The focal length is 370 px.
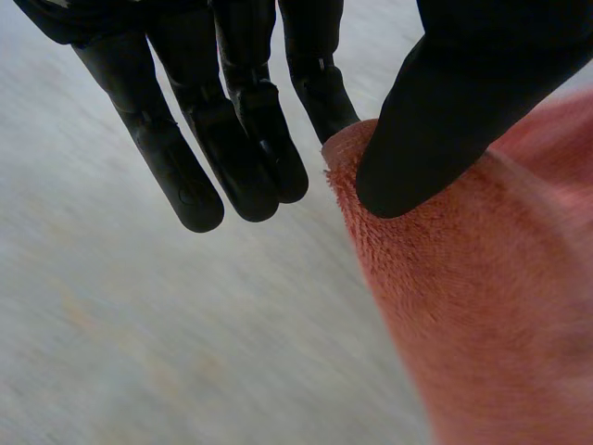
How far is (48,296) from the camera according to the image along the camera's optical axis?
0.521 meters

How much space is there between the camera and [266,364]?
50.4 centimetres

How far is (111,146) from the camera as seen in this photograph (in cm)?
62.5

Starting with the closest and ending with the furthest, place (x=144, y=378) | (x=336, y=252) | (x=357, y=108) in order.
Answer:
(x=144, y=378)
(x=336, y=252)
(x=357, y=108)

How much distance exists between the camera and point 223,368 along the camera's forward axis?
49.9 cm

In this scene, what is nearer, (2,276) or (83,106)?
(2,276)

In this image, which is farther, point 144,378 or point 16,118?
point 16,118

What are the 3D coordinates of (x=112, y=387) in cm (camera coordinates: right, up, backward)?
(-24.6, -21.6, -48.0)

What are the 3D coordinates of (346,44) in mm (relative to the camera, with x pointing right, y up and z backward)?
(101, 379, -755)

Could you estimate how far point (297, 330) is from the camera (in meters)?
0.525

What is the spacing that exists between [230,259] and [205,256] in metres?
0.039

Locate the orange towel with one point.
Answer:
[463, 324]

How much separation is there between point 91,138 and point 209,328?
0.395 m

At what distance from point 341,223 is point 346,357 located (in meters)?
0.206

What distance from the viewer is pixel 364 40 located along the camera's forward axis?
76.4 cm

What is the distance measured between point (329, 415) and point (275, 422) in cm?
7.2

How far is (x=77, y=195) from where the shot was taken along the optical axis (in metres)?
0.585

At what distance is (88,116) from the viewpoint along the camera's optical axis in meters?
0.647
